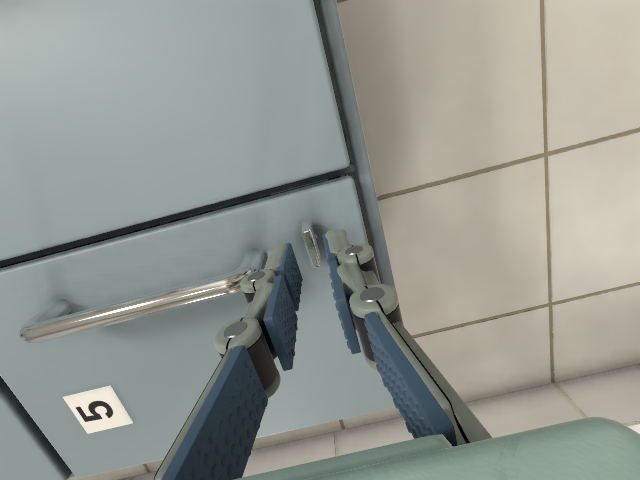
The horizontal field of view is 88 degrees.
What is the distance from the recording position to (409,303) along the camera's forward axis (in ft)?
1.75

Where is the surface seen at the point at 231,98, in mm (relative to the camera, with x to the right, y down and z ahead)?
(-51, -81, 191)

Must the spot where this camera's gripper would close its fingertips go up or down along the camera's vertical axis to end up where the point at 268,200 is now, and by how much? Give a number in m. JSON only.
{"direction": "up", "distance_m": 0.042}

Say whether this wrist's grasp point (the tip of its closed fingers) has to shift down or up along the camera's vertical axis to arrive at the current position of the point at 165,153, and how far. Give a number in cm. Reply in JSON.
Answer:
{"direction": "up", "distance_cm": 6.8}

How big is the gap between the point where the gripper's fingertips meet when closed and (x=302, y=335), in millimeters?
95

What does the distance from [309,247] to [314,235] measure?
0.58 inches

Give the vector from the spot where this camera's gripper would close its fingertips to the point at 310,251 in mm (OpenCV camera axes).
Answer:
(-2, -10, 31)

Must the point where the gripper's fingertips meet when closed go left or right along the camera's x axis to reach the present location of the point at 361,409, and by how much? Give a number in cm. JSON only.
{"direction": "right", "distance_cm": 3.8}

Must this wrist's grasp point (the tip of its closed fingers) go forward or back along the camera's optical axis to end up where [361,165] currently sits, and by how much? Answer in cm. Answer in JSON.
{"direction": "forward", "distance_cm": 5.0}

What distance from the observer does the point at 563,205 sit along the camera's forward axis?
48.5cm

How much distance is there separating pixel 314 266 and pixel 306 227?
2.5cm

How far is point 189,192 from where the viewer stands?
0.21 m

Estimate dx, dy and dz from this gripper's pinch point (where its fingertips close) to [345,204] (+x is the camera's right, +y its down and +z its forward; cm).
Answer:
(2.0, -3.9, 4.5)

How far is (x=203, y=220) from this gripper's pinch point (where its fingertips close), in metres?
0.09

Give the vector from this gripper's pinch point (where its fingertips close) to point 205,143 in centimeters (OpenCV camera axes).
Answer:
(-6.4, -7.4, 2.9)

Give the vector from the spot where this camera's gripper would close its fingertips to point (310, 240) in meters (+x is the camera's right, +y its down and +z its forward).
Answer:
(-0.002, -0.016, 0.029)

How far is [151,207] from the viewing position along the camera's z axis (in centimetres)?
21.1

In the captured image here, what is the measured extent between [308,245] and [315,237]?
0.73 inches

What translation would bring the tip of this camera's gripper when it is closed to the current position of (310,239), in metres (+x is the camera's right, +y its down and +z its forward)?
(-0.002, -0.017, 0.029)

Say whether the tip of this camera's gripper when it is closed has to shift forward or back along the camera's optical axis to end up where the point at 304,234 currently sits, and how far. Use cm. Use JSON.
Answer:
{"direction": "forward", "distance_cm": 2.8}
